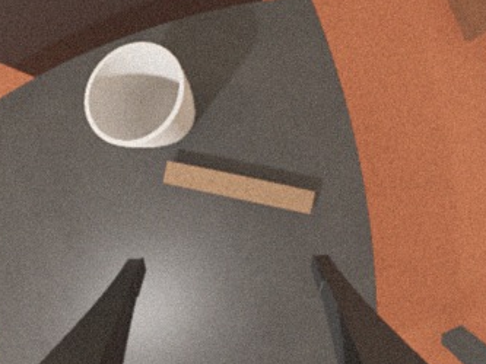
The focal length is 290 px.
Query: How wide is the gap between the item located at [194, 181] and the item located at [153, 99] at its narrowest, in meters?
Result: 0.019 m
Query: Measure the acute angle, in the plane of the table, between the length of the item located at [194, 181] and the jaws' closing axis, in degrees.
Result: 13 degrees
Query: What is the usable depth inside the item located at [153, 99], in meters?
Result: 0.101 m
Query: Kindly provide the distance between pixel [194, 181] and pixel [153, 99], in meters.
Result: 0.118 m
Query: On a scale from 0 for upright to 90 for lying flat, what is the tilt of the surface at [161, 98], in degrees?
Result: 89 degrees
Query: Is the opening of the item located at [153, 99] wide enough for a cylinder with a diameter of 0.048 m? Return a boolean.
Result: true
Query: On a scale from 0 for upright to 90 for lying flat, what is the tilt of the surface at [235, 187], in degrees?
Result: 90 degrees
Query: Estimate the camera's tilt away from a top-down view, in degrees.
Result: 2 degrees
